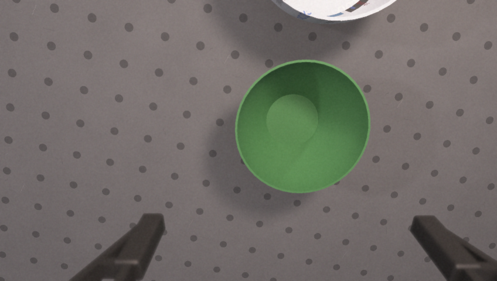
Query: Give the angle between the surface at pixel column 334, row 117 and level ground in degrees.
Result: 55
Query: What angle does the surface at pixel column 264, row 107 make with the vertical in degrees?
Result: 37
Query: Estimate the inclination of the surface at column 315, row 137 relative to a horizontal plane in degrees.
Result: 51
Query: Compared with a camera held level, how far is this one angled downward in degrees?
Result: 77
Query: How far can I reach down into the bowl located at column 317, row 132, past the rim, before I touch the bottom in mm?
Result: 66
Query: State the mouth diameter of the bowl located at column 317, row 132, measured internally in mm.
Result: 145
